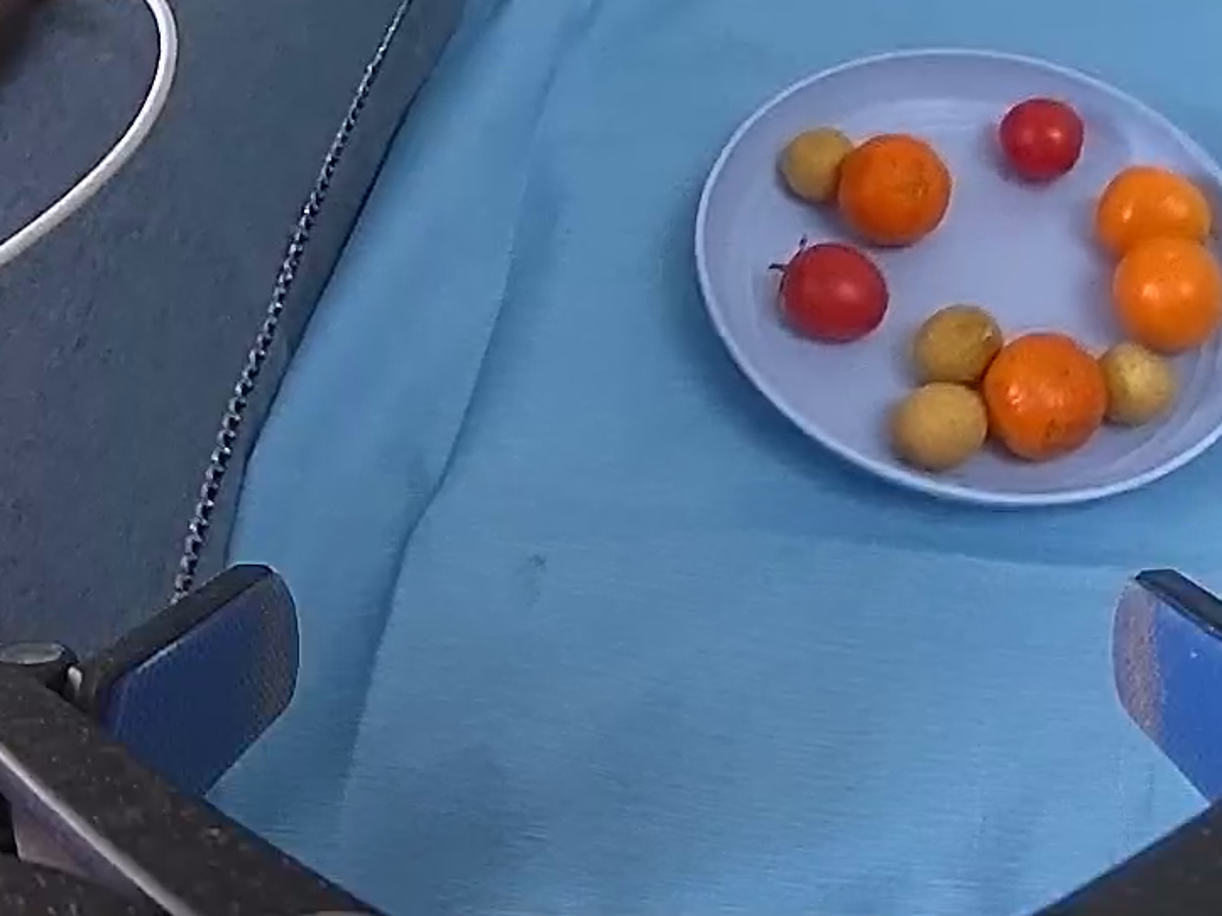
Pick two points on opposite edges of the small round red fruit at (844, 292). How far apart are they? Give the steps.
Real size ≈ 3.4 cm
Endpoints: (780, 292), (888, 292)
Apparent size = 888 - 780 = 108 px
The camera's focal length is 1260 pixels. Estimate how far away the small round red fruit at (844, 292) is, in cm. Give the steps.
Distance from the camera = focal length · real size / apparent size = 1260 · 3.4 / 108 = 39.7 cm
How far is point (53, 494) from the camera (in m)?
0.252
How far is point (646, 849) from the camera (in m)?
0.294
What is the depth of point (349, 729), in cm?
31.0
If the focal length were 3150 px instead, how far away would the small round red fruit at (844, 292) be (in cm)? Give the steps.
Distance from the camera = focal length · real size / apparent size = 3150 · 3.4 / 108 = 99.2 cm
